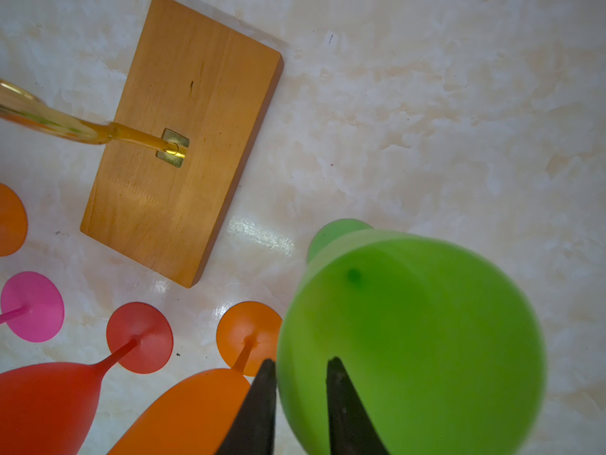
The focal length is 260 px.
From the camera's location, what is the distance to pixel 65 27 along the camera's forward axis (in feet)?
0.794

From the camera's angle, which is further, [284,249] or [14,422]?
[284,249]

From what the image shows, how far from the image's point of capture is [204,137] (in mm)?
223

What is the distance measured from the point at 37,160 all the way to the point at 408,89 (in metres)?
0.372

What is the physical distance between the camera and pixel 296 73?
0.232 metres

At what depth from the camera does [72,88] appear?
24.8cm

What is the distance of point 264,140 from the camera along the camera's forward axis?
0.787 feet

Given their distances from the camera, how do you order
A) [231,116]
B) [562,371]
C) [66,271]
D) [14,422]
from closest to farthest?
[14,422] → [231,116] → [562,371] → [66,271]

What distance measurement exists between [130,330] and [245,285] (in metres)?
0.136

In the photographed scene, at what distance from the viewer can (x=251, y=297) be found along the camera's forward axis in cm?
25.7

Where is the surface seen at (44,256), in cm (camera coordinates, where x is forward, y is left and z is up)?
(26.8, 27.8, -2.9)

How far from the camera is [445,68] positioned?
0.224m

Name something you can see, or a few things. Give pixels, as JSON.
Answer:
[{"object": "green wine glass", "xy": [409, 334]}]

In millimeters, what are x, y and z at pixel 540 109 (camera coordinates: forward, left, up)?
(222, -204, 95)

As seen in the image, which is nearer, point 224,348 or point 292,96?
point 292,96

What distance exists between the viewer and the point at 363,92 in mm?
230

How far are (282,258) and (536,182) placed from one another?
23.7cm

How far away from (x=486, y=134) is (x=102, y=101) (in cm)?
36.2
